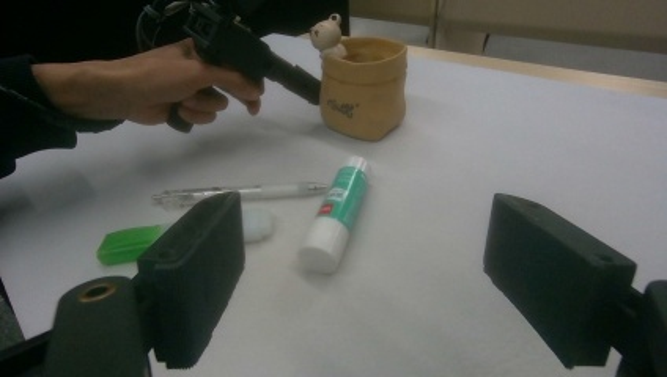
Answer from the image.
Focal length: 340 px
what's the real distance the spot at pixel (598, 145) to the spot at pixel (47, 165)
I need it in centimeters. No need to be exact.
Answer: That's roughly 53 centimeters.
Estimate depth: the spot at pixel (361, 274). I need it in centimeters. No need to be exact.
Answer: I'd say 21 centimeters.
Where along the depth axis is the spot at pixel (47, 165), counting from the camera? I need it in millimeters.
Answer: Looks like 352 millimeters.
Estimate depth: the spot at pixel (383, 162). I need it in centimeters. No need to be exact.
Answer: Around 30 centimeters.
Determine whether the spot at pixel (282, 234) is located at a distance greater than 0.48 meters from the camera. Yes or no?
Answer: no
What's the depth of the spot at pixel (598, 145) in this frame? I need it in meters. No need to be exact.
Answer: The camera is 0.29 meters from the spot at pixel (598, 145).
